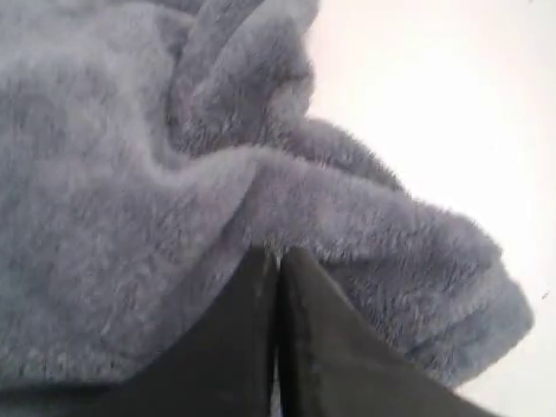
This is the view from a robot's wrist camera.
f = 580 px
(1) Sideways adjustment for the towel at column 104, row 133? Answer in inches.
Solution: left 2 in
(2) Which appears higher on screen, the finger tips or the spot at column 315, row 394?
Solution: the finger tips
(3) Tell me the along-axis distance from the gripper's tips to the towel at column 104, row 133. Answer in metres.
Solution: ~0.06 m
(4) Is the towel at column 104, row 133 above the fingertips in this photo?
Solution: yes
